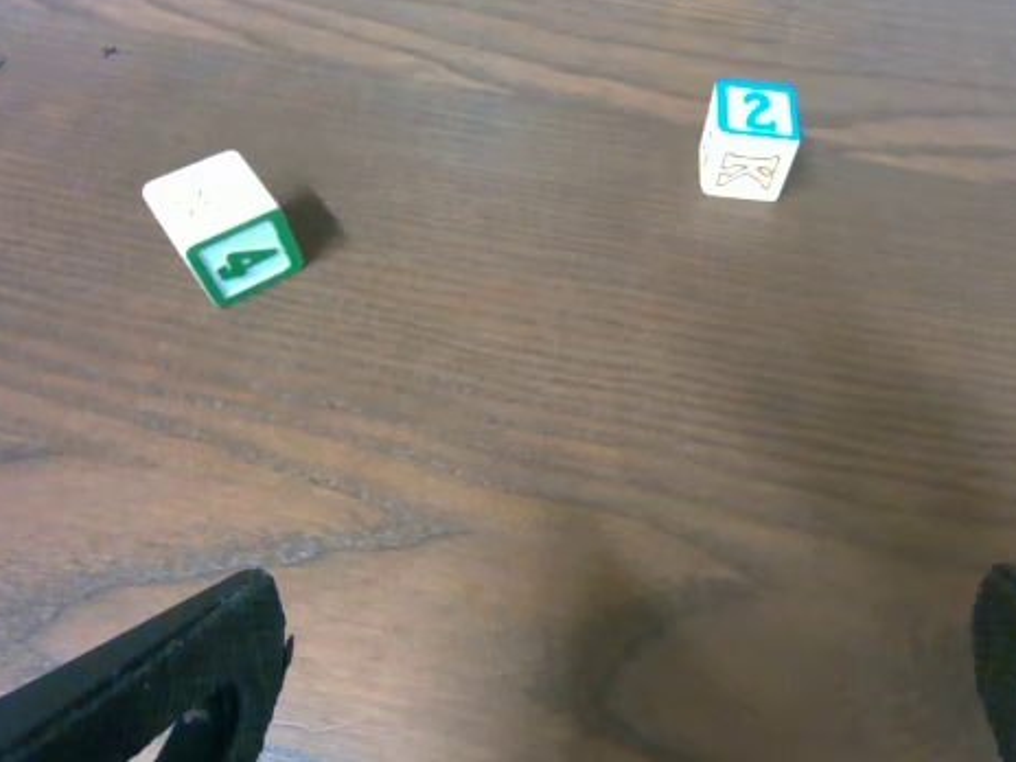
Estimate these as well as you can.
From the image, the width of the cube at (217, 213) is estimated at 3.0cm.
